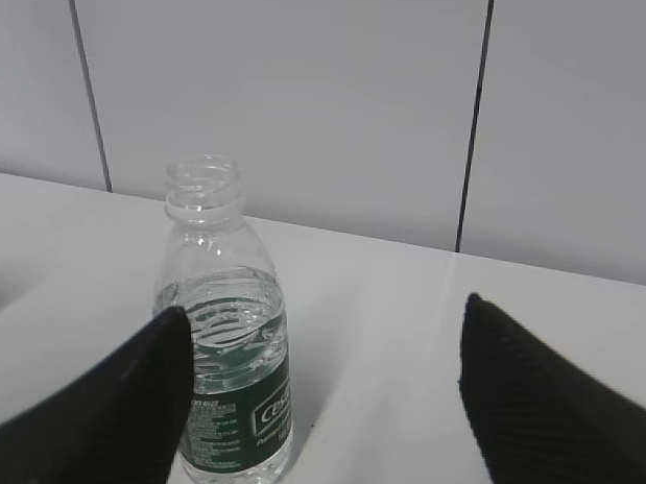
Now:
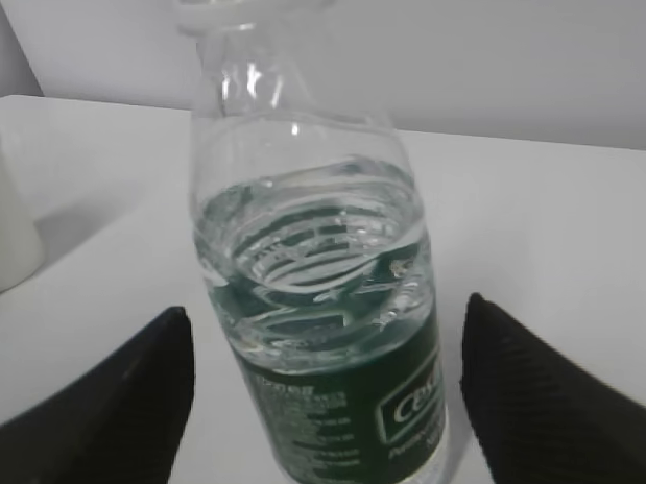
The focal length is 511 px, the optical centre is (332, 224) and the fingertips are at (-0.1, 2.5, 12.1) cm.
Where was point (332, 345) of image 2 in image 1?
[227, 377]
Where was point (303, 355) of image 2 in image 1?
[212, 382]
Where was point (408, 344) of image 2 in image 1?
[270, 377]
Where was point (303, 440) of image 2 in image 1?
[207, 436]
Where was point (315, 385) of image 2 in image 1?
[219, 399]
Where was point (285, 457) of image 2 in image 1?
[193, 450]
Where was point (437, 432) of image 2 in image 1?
[286, 431]
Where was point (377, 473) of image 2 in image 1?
[249, 456]
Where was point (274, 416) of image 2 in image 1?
[191, 422]
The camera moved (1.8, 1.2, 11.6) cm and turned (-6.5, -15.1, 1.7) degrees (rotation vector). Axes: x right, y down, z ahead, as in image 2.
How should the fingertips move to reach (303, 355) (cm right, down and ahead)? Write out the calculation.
Match in image 1: (212, 382)
Lens distortion: small
With the camera's turn undone = (212, 382) rotated by (6.5, 15.1, -1.7) degrees = (354, 318)
Shift in x = 354 - 303 = 51 px
Pixels from centre = 354 - 332 = 22 px
Depth = (focal length * move right - pixels from centre * move ahead) / shift = (511 * 1.8 - 22 * 11.6) / 51 = (919.8 - 255.2) / 51 = 664.6 / 51 = 13.0 cm
Right of the camera = (x - centre x) * depth / focal length = (303 - 332) * 13.0 / 511 = -0.7 cm
Down from the camera = (y - centre y) * depth / focal length = (355 - 224) * 13.0 / 511 = 3.3 cm
From the fingertips = (right, down, depth) - fingertips = (-0.7, 3.3, 13.0) - (-0.1, 2.5, 12.1) = (-0.6, 0.8, 0.9) cm
Would closing now pinch that exact spot? maybe
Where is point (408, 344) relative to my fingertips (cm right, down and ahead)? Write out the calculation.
Match in image 1: (270, 377)
Lens distortion: small, but the shift is too small to rely on once the turn is undone
Estimated depth ≈ 12.8 cm
Right of the camera = (x - centre x) * depth / focal length = (408 - 332) * 12.8 / 511 = 1.9 cm
Down from the camera = (y - centre y) * depth / focal length = (344 - 224) * 12.8 / 511 = 3.0 cm
From the fingertips = (right, down, depth) - fingertips = (1.9, 3.0, 12.8) - (-0.1, 2.5, 12.1) = (2.0, 0.5, 0.7) cm
Would closing now pinch that exact spot? maybe
